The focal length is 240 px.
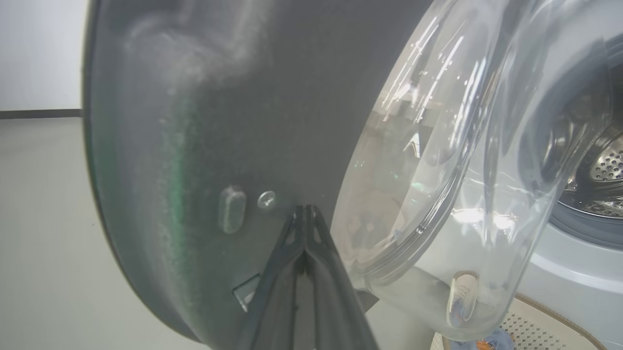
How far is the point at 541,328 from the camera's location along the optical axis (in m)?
0.440

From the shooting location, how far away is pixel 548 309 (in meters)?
0.440

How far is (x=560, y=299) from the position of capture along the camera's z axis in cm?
42.4
